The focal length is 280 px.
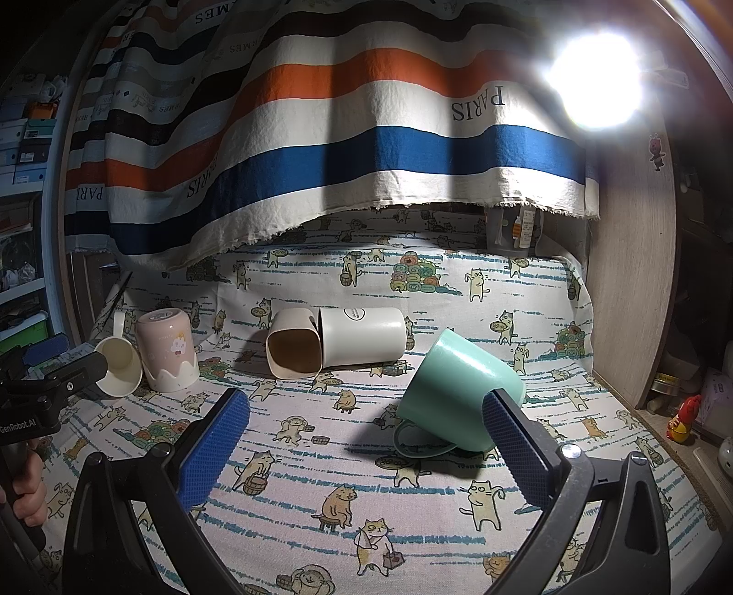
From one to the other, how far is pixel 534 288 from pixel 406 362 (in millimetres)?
241

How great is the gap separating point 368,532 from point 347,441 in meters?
0.100

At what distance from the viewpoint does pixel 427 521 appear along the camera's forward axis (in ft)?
0.497

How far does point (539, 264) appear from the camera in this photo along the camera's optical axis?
39.5cm

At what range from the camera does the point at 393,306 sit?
0.435 metres

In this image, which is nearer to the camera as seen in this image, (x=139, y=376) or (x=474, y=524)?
(x=474, y=524)

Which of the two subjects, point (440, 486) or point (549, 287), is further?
point (549, 287)

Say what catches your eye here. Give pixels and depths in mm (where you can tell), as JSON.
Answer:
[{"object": "small sticker", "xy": [656, 151]}, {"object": "wooden side panel", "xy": [628, 298]}, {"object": "green cup", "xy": [458, 398], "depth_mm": 198}, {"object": "red figurine", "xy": [683, 419]}, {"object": "glaring lamp", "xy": [596, 80]}]

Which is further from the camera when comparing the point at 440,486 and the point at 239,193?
the point at 239,193

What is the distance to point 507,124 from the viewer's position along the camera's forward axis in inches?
11.38

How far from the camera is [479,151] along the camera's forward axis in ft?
1.182

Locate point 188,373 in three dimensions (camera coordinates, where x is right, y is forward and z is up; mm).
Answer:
(-231, 305, -84)

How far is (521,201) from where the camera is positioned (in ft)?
1.045

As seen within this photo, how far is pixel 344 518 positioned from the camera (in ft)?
0.510

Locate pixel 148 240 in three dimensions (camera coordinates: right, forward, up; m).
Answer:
(-0.414, 0.405, 0.129)

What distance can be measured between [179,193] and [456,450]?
1.935ft

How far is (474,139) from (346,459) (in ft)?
1.522

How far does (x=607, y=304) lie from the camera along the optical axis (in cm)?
31.9
